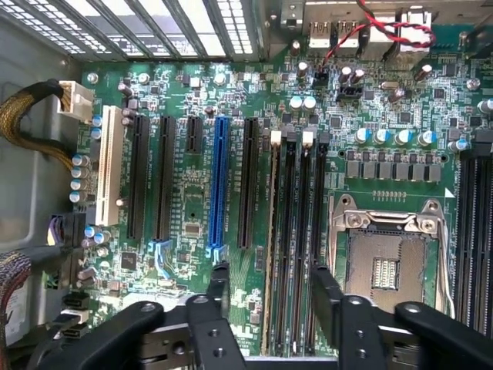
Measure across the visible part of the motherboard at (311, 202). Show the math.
Actual span ≈ 26.9 cm
Endpoints: (71, 195), (458, 207)
Apparent span = √((458 − 71)² + (207 − 195)²) = 387 px
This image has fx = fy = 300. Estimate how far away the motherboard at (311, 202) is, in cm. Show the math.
Depth = focal length × actual span ÷ apparent span = 300 × 26.9 ÷ 387 = 20.9 cm
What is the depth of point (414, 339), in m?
0.088
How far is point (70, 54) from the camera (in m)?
0.219
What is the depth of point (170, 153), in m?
0.219
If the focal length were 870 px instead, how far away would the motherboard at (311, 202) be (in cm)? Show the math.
Depth = focal length × actual span ÷ apparent span = 870 × 26.9 ÷ 387 = 60.5 cm
